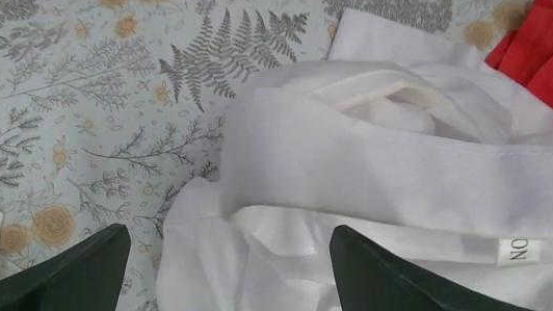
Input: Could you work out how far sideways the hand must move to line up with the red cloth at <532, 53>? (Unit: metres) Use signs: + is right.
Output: 0.283
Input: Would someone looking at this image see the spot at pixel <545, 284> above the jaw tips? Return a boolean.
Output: false
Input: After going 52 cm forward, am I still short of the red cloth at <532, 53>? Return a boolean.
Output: false
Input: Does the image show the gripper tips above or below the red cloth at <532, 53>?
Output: below
